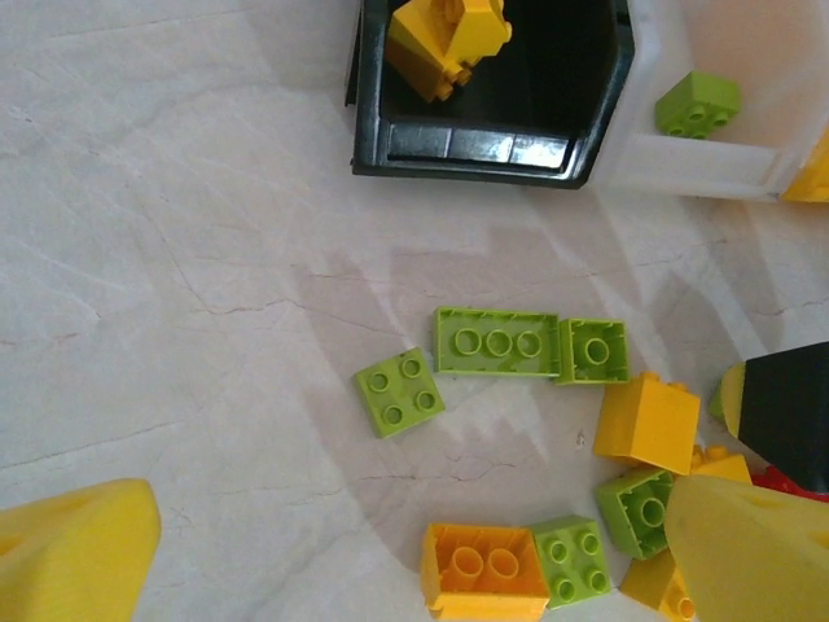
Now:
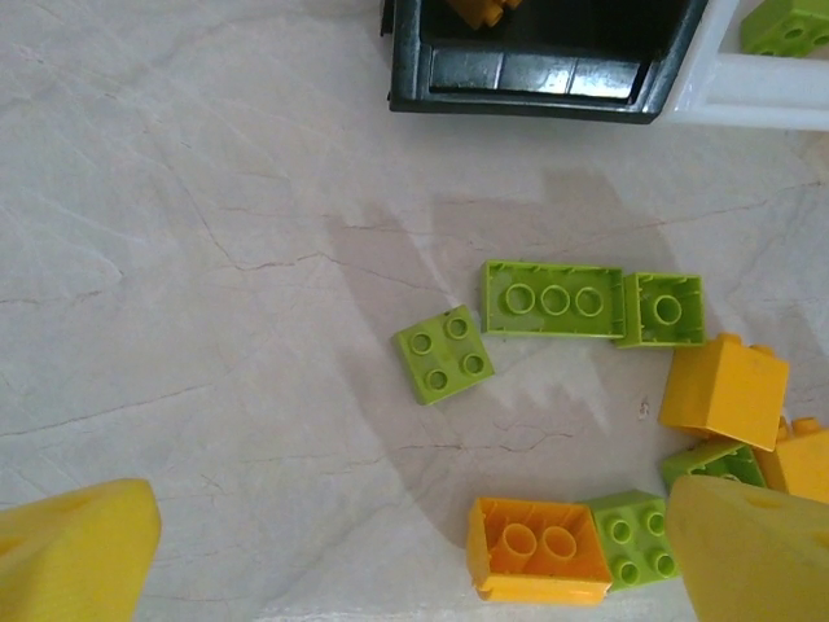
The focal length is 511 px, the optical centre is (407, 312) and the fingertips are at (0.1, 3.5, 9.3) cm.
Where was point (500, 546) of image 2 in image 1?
[451, 568]
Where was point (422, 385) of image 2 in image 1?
[380, 420]
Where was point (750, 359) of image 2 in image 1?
[667, 395]
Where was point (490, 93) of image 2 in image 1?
[440, 161]
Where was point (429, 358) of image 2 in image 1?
[386, 395]
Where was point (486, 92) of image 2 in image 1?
[437, 160]
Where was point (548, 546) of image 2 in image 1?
[493, 566]
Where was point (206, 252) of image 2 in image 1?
[181, 297]
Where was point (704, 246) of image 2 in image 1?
[629, 295]
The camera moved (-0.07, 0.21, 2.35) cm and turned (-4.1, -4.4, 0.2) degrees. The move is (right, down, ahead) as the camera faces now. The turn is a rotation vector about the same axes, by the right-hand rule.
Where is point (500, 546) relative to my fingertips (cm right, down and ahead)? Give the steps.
Match in image 1: (451, 568)
Lens distortion: small
With the camera's turn undone = (451, 568) rotated by (4.1, 4.4, -0.2) degrees = (490, 526)
Shift in y = 526 − 546 = -20 px
Pixels from centre = 526 − 312 = 214 px
Depth = (focal length × move down − pixels from centre × move ahead) / shift = (511 × 0.21 − 214 × 2.35) / (-20) = (107.31 − 502.9) / (-20) = -395.59 / (-20) = 19.8 cm
Right of the camera = (x − centre x) × depth / focal length = (500 − 407) × 19.8 / 511 = 3.6 cm
Down from the camera = (y − centre y) × depth / focal length = (546 − 312) × 19.8 / 511 = 9.1 cm
From the fingertips = (right, down, depth) − fingertips = (3.6, 9.1, 19.8) − (0.1, 3.5, 9.3) = (3.5, 5.6, 10.5) cm
Between the fingers? no
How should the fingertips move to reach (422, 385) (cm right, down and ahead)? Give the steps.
Match in image 1: (380, 420)
Lens distortion: small
With the camera's turn undone = (380, 420) rotated by (4.1, 4.4, -0.2) degrees = (420, 382)
Shift in y = 382 − 385 = -3 px, too small to triangulate
Estimated depth ≈ 20.2 cm
Right of the camera = (x − centre x) × depth / focal length = (422 − 407) × 20.2 / 511 = 0.6 cm
Down from the camera = (y − centre y) × depth / focal length = (385 − 312) × 20.2 / 511 = 2.9 cm
From the fingertips = (right, down, depth) − fingertips = (0.6, 2.9, 20.2) − (0.1, 3.5, 9.3) = (0.5, -0.6, 10.9) cm
Between the fingers? no
